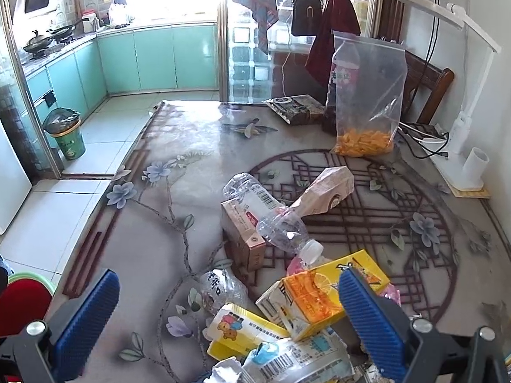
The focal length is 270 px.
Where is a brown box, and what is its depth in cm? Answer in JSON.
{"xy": [248, 244], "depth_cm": 32.7}
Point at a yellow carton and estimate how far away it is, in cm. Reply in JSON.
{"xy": [307, 305], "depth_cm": 21.8}
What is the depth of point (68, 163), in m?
1.80
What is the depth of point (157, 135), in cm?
61.4
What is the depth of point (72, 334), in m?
0.07
